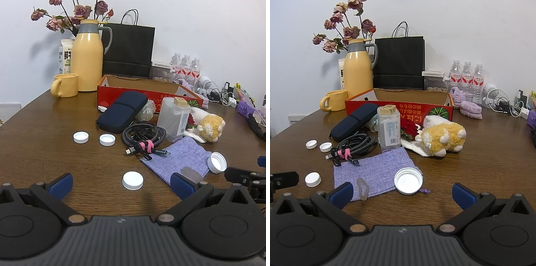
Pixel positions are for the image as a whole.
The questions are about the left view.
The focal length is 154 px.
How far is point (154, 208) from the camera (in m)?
0.179
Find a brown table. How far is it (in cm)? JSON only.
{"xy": [30, 155], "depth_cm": 24.0}
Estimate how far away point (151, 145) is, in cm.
27.3
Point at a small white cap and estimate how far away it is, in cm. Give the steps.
Pixel: (132, 180)
Opposite edges: (121, 180), (143, 180)
Span in the image = 143 − 121 = 22 px
Actual span ≈ 3.0 cm
Distance = focal length × actual span / span in the image = 154 × 3.0 / 22 = 21.0 cm
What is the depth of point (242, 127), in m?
0.478
